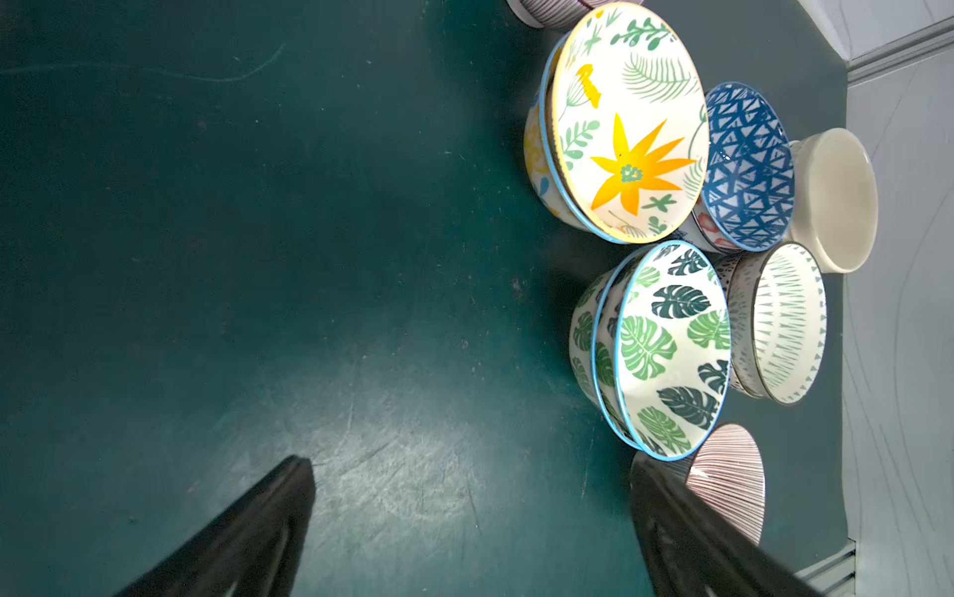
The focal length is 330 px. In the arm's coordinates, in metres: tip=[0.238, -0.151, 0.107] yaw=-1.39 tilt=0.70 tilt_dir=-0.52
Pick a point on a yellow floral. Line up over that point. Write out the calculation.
Yellow floral: at (637, 168)
Going straight down, the gripper lands at: (388, 399)
Error right in the image ~ 0.160 m
Error up in the image ~ 0.135 m
Image right, in the arm's axes = (cos(yaw), sin(yaw)) = (cos(-1.39), sin(-1.39)) = (0.180, -0.984)
Image up, in the arm's axes = (-sin(yaw), cos(yaw)) = (0.984, 0.180)
Move = error right * image right + error up * image up = 0.160 * (0.180, -0.984) + 0.135 * (0.984, 0.180) = (0.162, -0.133) m
Target = tip + move = (0.238, -0.151) + (0.162, -0.133) = (0.400, -0.284) m
Length of the move = sqrt(0.162**2 + (-0.133)**2) = 0.210 m
Lined up before moving (within 0.02 m)? 0.210 >= 0.02, so no
